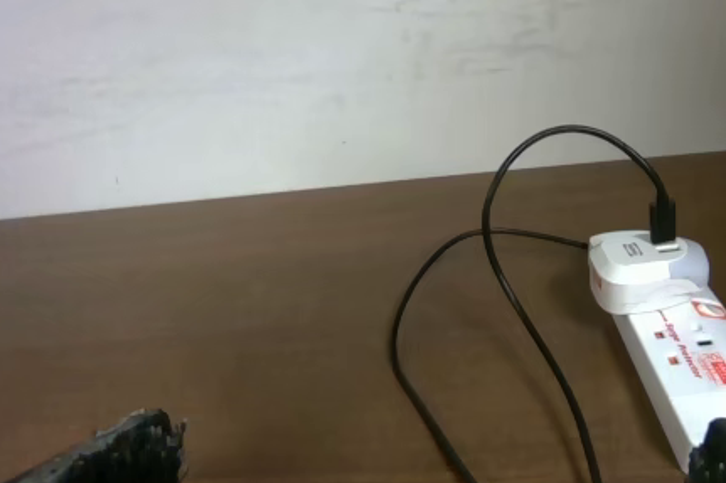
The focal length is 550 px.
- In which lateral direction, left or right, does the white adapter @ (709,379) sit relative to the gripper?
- right
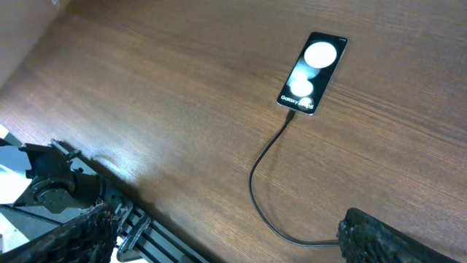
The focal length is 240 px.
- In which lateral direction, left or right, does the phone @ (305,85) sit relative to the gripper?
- right
